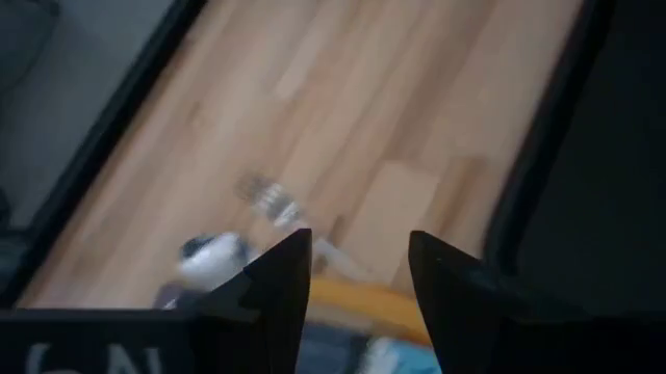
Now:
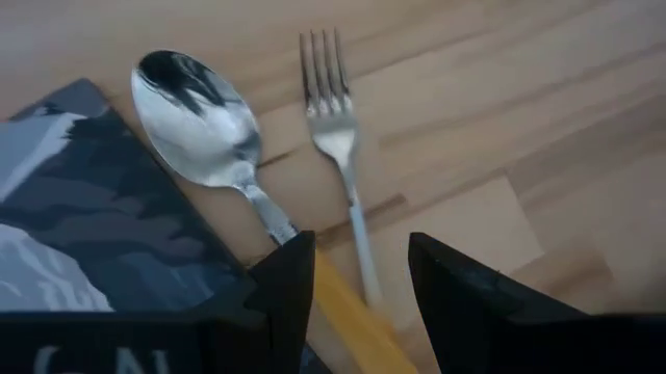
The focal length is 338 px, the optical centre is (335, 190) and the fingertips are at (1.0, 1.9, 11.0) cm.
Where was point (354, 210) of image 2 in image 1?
[320, 240]
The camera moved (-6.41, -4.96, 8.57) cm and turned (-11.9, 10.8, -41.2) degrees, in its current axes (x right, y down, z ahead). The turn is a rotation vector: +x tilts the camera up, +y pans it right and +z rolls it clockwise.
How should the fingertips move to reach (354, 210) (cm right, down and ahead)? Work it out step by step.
Match in image 1: (320, 240)
Lens distortion: small
Corrected for the turn = (320, 240) rotated by (11.9, -10.8, 41.2) degrees = (255, 130)
Disparity in x = 255 - 354 = -99 px
Pixels from centre = 255 - 335 = -80 px
Depth = (focal length · move right - pixels from centre · move ahead) / disparity = (338 · (-6.41) - (-80) · 8.57) / (-99) = (-2166.58 - (-685.6)) / (-99) = -1480.98 / (-99) = 15.0 cm
Right of the camera = (x - centre x) · depth / focal length = (354 - 335) · 15.0 / 338 = 0.8 cm
Down from the camera = (y - centre y) · depth / focal length = (210 - 190) · 15.0 / 338 = 0.9 cm
Offset = (right, down, depth) - fingertips = (0.8, 0.9, 15.0) - (1.0, 1.9, 11.0) = (-0.2, -1.0, 4.0) cm
If I closed now, would that point be between the fingertips? no
